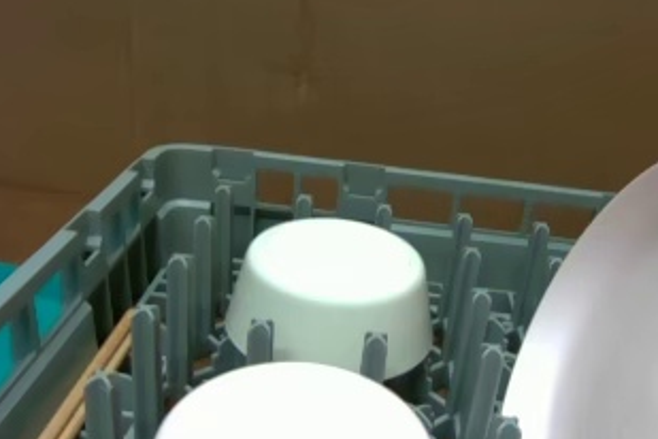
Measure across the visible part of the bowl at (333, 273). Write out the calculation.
True size ≈ 10.1 cm
Edge pixels: (239, 277), (428, 309)
Size in pixels = √((428 - 239)² + (309 - 277)²) = 192 px
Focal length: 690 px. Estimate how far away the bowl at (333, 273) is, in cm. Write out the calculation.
Distance from the camera = focal length × true size / size in pixels = 690 × 10.1 / 192 = 36.3 cm
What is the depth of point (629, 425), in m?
0.278
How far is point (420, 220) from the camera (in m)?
0.520
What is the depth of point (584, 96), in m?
0.553
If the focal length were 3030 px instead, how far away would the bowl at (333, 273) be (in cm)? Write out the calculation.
Distance from the camera = focal length × true size / size in pixels = 3030 × 10.1 / 192 = 159.4 cm
